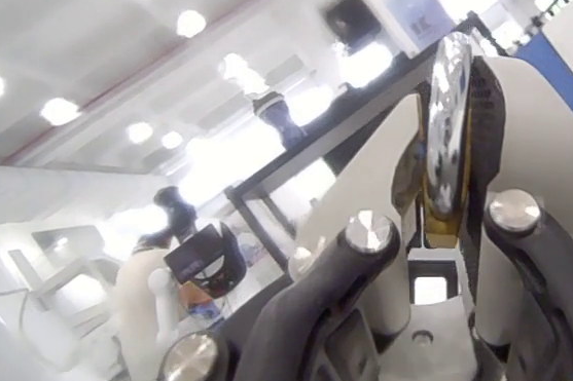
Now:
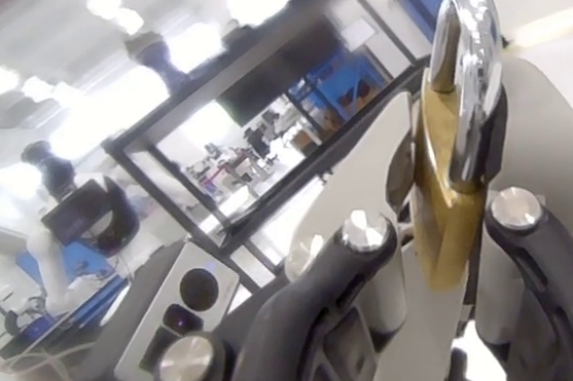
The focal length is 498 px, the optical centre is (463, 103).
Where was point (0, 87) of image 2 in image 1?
[141, 137]
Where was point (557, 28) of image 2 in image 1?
out of view
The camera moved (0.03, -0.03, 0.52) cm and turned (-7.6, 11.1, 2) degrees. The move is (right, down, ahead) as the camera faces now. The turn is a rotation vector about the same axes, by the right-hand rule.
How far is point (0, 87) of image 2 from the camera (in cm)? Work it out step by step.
Match in image 1: (141, 137)
Lens distortion: too large to triangulate
Depth ≈ 447.9 cm
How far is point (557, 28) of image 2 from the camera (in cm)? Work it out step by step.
Match in image 1: out of view, so can't triangulate
Depth ≈ 383.7 cm
